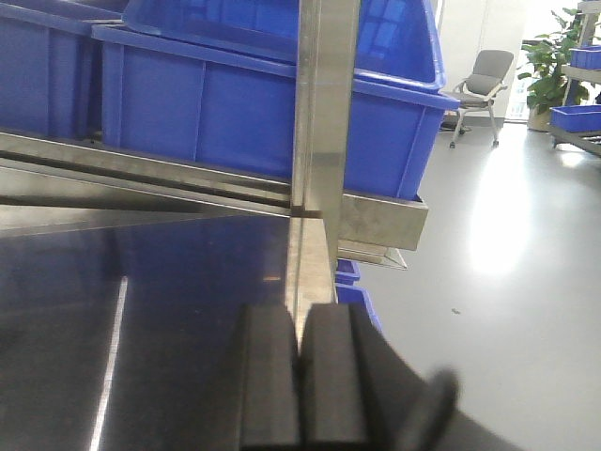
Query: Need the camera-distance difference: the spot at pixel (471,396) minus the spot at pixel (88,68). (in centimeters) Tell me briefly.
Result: Roughly 77 cm farther from the camera.
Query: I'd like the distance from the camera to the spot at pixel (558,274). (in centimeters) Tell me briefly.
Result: Maybe 211 cm.
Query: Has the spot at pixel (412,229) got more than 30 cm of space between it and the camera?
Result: yep
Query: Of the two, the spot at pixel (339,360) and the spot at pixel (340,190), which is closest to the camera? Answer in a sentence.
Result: The spot at pixel (339,360) is closer to the camera.
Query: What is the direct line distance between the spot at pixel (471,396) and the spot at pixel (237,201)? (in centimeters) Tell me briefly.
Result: Just about 115 cm.
